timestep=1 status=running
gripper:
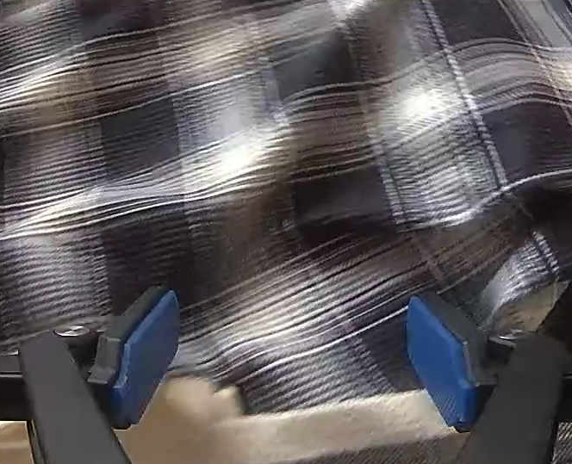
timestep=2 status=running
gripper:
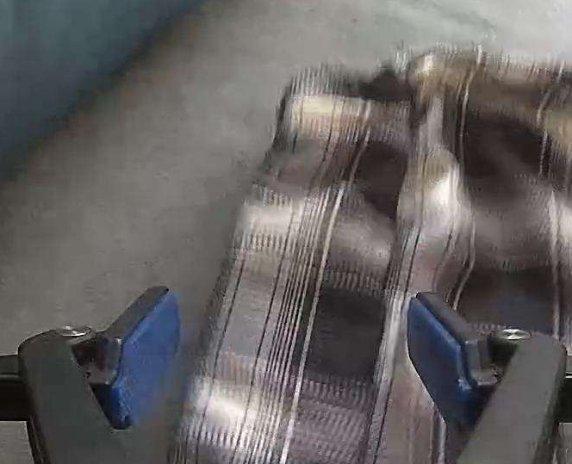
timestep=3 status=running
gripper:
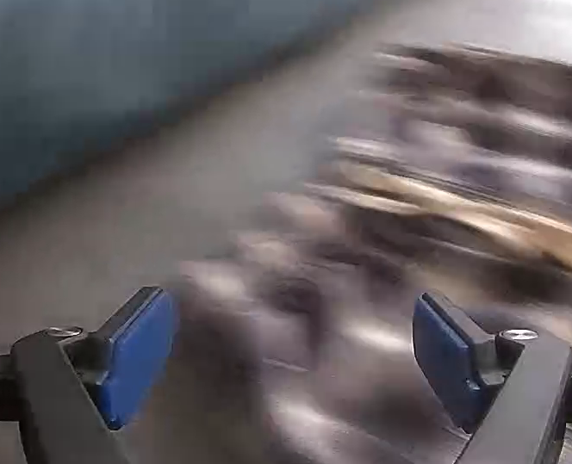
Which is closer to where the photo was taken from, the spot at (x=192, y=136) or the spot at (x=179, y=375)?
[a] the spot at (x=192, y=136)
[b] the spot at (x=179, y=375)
[b] the spot at (x=179, y=375)

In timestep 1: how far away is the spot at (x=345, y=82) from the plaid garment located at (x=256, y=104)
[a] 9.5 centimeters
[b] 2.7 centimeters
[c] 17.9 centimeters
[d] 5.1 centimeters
[b] 2.7 centimeters

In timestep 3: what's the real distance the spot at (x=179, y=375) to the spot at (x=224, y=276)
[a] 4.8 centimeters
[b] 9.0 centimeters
[a] 4.8 centimeters

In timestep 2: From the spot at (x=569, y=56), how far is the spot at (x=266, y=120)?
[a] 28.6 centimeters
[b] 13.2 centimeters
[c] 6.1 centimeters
[b] 13.2 centimeters

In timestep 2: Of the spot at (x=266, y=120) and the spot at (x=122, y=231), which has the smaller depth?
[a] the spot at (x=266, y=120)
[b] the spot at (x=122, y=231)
[b] the spot at (x=122, y=231)

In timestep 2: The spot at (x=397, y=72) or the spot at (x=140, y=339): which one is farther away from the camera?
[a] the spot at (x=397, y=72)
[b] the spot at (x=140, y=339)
[a] the spot at (x=397, y=72)

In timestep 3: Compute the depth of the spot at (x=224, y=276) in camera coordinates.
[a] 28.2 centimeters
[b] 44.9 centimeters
[a] 28.2 centimeters

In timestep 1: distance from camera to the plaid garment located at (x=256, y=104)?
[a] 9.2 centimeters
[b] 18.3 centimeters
[b] 18.3 centimeters

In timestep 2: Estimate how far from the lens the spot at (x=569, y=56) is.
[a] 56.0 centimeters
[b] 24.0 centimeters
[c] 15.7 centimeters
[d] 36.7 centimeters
[b] 24.0 centimeters

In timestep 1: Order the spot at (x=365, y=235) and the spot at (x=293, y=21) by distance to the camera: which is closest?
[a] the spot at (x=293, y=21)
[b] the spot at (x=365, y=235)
[b] the spot at (x=365, y=235)

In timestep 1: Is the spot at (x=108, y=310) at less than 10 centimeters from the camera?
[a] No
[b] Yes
[a] No

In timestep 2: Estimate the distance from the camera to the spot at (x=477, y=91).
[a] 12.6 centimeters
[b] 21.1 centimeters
[b] 21.1 centimeters

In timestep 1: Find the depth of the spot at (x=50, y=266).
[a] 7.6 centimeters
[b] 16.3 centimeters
[b] 16.3 centimeters

